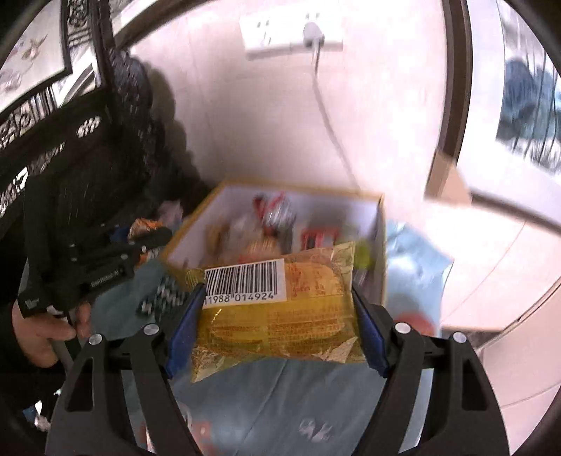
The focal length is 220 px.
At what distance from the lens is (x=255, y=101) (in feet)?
1.189

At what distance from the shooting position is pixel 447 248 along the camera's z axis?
410 mm

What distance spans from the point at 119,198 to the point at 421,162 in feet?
2.253

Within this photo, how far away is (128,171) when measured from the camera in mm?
456

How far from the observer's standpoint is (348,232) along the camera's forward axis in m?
0.412

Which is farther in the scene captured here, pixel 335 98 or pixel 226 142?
pixel 226 142

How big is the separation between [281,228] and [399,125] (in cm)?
28.9

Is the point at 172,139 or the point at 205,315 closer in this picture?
the point at 205,315

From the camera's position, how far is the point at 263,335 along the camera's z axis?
8.5cm

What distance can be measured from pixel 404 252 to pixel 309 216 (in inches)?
8.18

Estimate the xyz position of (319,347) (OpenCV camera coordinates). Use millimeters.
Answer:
(18, 51, 82)

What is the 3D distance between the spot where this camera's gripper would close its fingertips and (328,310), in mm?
47

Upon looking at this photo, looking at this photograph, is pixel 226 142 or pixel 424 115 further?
pixel 226 142

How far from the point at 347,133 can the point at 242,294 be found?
0.352 metres

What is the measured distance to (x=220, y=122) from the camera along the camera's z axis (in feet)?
1.380

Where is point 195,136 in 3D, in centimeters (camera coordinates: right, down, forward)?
(-20.2, -23.0, 47.1)

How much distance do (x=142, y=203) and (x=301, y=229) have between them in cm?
42.8

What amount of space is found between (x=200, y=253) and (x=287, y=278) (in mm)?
339

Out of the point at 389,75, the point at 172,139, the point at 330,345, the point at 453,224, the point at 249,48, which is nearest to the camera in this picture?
the point at 330,345

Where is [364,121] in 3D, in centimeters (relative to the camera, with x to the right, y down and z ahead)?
(15.0, -18.6, 31.7)

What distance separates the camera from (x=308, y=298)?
9.0 centimetres

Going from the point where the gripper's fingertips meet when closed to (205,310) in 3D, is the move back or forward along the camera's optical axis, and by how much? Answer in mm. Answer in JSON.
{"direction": "back", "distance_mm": 37}

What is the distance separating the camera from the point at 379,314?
0.079 metres

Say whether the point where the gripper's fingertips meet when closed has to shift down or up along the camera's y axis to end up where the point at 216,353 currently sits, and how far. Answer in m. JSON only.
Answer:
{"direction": "down", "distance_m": 0.022}

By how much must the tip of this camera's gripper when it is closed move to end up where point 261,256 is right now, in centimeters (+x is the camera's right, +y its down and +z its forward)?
(-2.7, 0.6, 22.0)

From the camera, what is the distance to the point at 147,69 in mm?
355

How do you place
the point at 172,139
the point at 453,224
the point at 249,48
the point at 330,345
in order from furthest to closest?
the point at 172,139 → the point at 453,224 → the point at 249,48 → the point at 330,345
